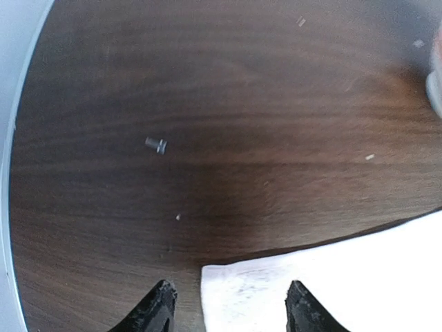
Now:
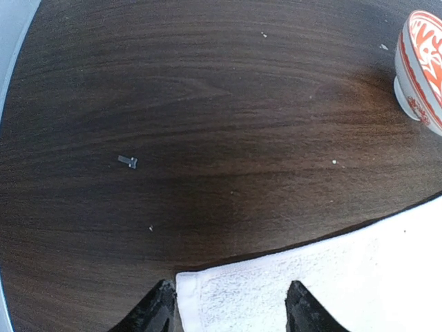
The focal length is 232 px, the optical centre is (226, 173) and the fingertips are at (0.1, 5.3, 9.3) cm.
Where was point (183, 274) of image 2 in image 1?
[209, 267]
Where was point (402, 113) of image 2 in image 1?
[435, 111]
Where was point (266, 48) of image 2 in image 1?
[304, 35]
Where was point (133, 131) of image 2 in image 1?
[163, 114]
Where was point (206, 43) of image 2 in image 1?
[241, 26]
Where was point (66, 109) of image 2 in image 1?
[91, 89]
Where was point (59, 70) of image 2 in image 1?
[84, 49]
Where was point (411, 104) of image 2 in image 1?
out of view
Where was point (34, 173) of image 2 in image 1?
[53, 154]
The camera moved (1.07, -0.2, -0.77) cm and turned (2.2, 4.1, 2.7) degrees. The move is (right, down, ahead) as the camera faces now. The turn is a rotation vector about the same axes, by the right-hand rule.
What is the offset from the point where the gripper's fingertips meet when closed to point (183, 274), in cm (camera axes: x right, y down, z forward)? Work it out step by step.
Match in image 1: (209, 267)
Lens distortion: too large to triangulate
Estimated depth ≈ 13.5 cm
Right of the camera ≈ -2.7 cm
Down from the camera ≈ 6.4 cm
Offset = (right, down, depth) - fingertips = (-2.7, 6.4, 13.5) - (0.1, 5.3, 9.3) = (-2.8, 1.1, 4.2) cm
Would closing now pinch that exact spot? no
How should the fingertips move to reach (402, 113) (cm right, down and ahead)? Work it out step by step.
Match in image 1: (435, 111)
Lens distortion: too large to triangulate
Estimated depth ≈ 16.2 cm
Right of the camera ≈ 15.6 cm
Down from the camera ≈ -5.3 cm
Offset = (right, down, depth) - fingertips = (15.6, -5.3, 16.2) - (0.1, 5.3, 9.3) = (15.5, -10.6, 6.9) cm
Would closing now pinch that exact spot? no
